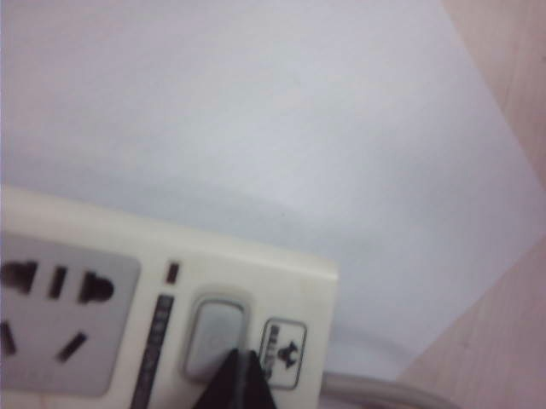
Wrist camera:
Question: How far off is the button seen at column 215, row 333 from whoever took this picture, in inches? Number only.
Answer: 3.7

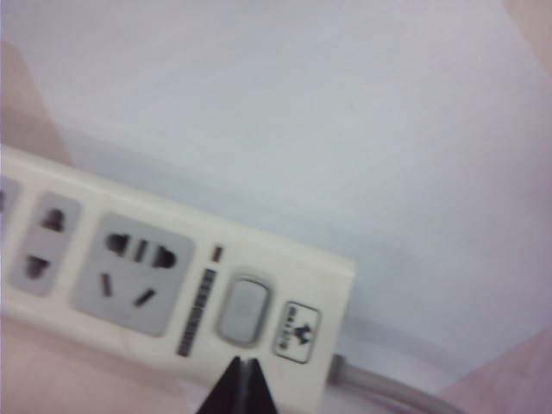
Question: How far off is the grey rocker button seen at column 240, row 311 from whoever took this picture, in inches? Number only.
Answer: 5.1

